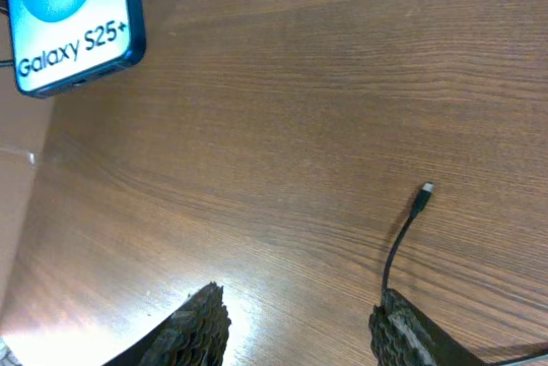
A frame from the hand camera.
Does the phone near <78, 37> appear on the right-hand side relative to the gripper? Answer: Nope
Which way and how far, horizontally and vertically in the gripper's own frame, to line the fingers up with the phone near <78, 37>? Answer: Left by 10.0 cm, up by 6.9 cm
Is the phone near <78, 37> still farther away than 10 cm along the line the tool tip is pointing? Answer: Nope
